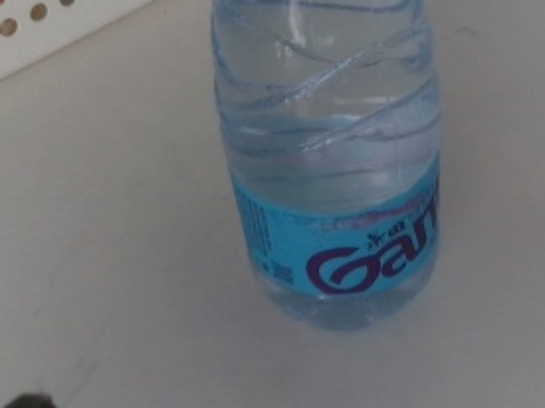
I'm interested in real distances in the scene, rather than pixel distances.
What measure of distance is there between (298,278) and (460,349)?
63mm

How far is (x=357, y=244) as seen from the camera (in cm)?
26.1

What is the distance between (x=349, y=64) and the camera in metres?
0.225

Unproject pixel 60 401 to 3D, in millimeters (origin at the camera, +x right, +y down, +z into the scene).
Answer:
(-71, 66, 302)

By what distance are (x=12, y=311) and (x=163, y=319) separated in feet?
0.191

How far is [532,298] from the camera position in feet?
1.008

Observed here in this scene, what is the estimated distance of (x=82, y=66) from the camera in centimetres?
44.1

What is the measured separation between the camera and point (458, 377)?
0.947 feet

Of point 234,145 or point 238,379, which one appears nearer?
point 234,145

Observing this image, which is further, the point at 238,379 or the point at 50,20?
the point at 50,20

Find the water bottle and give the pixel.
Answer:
[335,117]

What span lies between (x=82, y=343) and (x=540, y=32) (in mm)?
250

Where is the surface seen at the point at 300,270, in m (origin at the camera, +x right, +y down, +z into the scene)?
(0.008, 0.020, 0.273)

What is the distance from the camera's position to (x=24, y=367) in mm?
315

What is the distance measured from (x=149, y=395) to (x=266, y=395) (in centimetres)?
3.9

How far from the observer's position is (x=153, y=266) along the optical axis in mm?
342

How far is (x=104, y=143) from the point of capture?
398mm

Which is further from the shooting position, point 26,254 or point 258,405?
point 26,254
